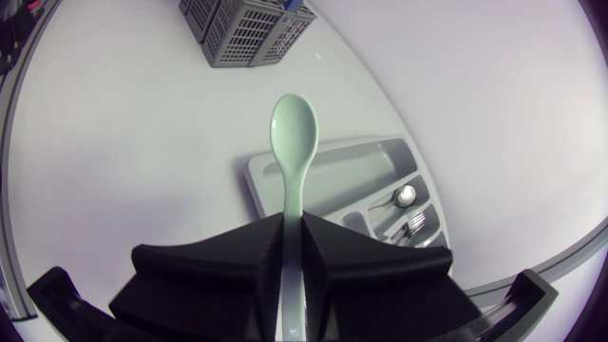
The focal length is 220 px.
> Can you tell how far the point at column 204, row 167 is from the camera in millimetres?
217 millimeters
> Where along the depth axis is the point at column 183, row 150, counting from the camera in millimetres?
210 millimeters
> Let me know the depth of the point at column 244, row 248. [millimetres]
53 millimeters
> Between the point at column 363, row 60 and the point at column 338, row 212, which is nearer the lens?
the point at column 338, row 212
> Range to the point at column 175, row 310 in millimetres?
32 millimeters
> What's the range from the camera to the point at column 185, row 143 in millimetres?
215 millimeters
